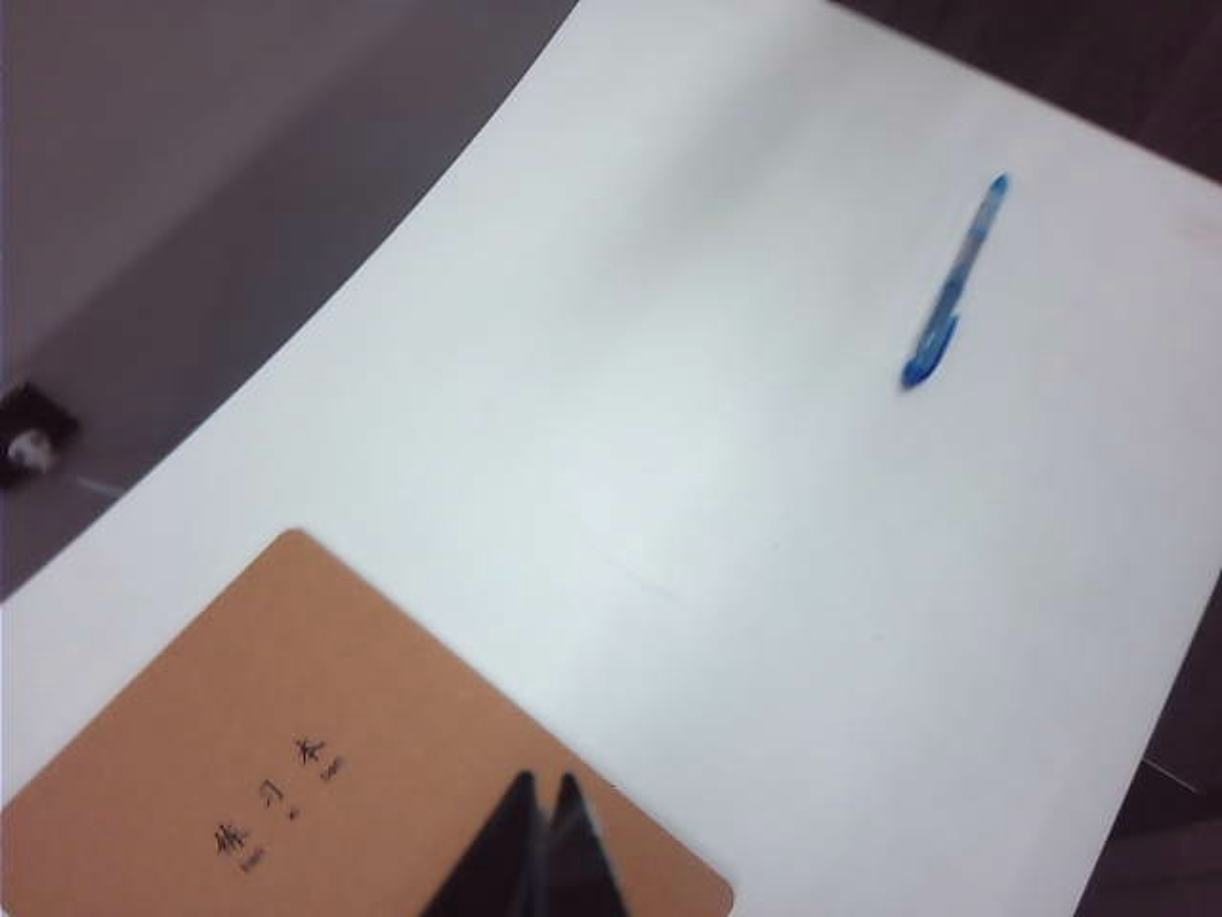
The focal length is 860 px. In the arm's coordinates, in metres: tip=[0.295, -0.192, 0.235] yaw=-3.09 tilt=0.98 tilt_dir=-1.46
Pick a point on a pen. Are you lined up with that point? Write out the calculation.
Pen: at (953, 283)
Where the gripper would land if lowered vertically: (650, 879)
Error right in the picture ≈ 0.158 m
Error up in the picture ≈ 0.288 m
Picture right, in the arm's axes = (cos(yaw), sin(yaw)) = (cos(-3.09), sin(-3.09)) = (-0.999, -0.052)
Picture up, in the arm's axes = (-sin(yaw), cos(yaw)) = (0.052, -0.999)
Move = error right · picture right + error up · picture up = 0.158 · (-0.999, -0.052) + 0.288 · (0.052, -0.999) = (-0.143, -0.296) m
Goal = tip + move = (0.295, -0.192) + (-0.143, -0.296) = (0.152, -0.488) m
Length of the move = √((-0.143)² + (-0.296)²) = 0.329 m
Lined up (within 0.02 m)? 0.329 ≥ 0.02, so no
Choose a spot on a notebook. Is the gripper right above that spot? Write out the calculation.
Notebook: at (287, 726)
Where the gripper would land if lowered vertically: (650, 879)
Error right in the picture ≈ -0.153 m
Error up in the picture ≈ 0.055 m
Picture right, in the arm's axes = (cos(yaw), sin(yaw)) = (cos(-3.09), sin(-3.09)) = (-0.999, -0.052)
Picture up, in the arm's axes = (-sin(yaw), cos(yaw)) = (0.052, -0.999)
Move = error right · picture right + error up · picture up = -0.153 · (-0.999, -0.052) + 0.055 · (0.052, -0.999) = (0.156, -0.047) m
Goal = tip + move = (0.295, -0.192) + (0.156, -0.047) = (0.451, -0.239) m
Length of the move = √(0.156² + (-0.047)²) = 0.163 m
Lined up (within 0.02 m)? 0.163 ≥ 0.02, so no
